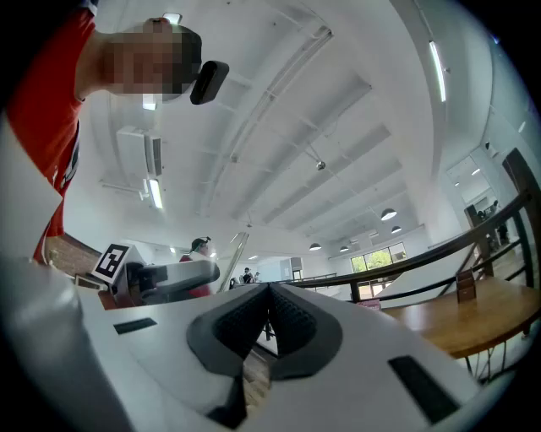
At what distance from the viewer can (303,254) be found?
5930mm

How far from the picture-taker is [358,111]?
1.86 meters

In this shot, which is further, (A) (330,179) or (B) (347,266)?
(B) (347,266)

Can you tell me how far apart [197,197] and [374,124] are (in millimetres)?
5032

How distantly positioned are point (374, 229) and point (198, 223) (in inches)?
306.98

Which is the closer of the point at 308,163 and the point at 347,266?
the point at 308,163

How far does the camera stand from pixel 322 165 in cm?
214.5

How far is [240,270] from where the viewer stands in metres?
5.73

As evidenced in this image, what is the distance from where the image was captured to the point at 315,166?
3.22 m

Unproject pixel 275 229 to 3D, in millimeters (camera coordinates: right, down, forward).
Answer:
(165, 613, 5616)

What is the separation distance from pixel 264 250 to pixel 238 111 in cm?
455.5

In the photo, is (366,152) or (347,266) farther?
(347,266)

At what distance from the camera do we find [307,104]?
5.933 ft

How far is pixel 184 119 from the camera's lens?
163.8 centimetres

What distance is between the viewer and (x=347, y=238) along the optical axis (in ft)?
22.08

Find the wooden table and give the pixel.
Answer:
(473, 317)

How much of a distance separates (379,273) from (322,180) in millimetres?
3249

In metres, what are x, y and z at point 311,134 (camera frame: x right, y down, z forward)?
(0.823, -1.680, 2.302)
